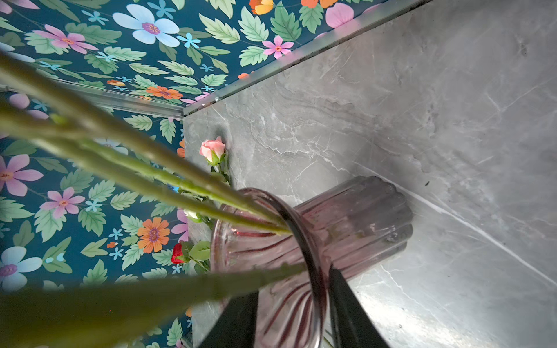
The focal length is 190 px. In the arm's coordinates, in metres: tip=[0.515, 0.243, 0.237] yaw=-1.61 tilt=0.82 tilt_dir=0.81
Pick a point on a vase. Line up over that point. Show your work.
Vase: at (301, 241)
Spot straight below the gripper: (389, 215)
Gap right in the image ≈ 0.002 m
Gap up in the image ≈ 0.016 m (measured parallel to the ground, though from here the point appears below the landing spot)
Image right, in the arm's axes = (cos(yaw), sin(yaw)) = (cos(-1.61), sin(-1.61)) = (-0.039, -0.999)
Image up, in the arm's axes = (-sin(yaw), cos(yaw)) = (0.999, -0.039)
Move = gap right * image right + gap up * image up = 0.002 * (-0.039, -0.999) + 0.016 * (0.999, -0.039) = (0.016, -0.003) m
Target = tip + move = (0.515, 0.243) + (0.016, -0.003) = (0.531, 0.240) m
Distance to move = sqrt(0.016^2 + (-0.003)^2) = 0.016 m
Lined up already (within 0.02 m)? 0.016 < 0.02, so yes
